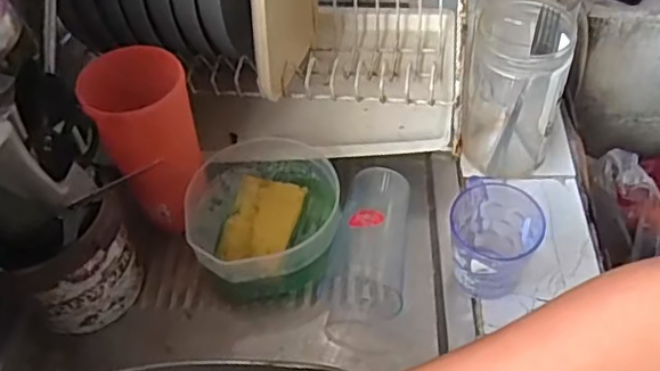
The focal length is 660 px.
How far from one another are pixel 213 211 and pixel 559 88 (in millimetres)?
350

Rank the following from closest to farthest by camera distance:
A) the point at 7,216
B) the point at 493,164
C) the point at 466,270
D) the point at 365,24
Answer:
the point at 7,216, the point at 466,270, the point at 493,164, the point at 365,24

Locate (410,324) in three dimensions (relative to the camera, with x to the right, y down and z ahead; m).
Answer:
(0.073, 0.125, 0.588)

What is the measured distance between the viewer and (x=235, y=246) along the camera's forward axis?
2.008ft

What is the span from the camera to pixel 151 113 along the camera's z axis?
1.877 feet

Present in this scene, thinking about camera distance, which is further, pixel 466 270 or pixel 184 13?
pixel 184 13

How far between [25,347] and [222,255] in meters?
0.206

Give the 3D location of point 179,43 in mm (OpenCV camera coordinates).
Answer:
(-154, -146, 690)

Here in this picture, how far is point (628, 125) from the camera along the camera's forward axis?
3.363 feet

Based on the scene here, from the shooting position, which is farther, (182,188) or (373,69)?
(373,69)

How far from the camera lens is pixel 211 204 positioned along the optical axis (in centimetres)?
66.1

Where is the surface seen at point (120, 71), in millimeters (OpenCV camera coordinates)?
(-193, -106, 623)

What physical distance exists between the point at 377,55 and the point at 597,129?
1.516 ft

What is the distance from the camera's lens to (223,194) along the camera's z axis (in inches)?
26.21

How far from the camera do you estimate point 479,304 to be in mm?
591

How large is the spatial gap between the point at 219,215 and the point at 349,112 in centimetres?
18.3

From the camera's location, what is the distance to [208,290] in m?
0.641

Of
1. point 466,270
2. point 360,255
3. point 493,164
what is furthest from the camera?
point 493,164

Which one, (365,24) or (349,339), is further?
(365,24)

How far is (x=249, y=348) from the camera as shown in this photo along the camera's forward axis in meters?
0.607

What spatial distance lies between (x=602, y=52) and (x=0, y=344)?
0.817m

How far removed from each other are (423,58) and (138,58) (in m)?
0.319

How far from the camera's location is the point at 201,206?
0.660m
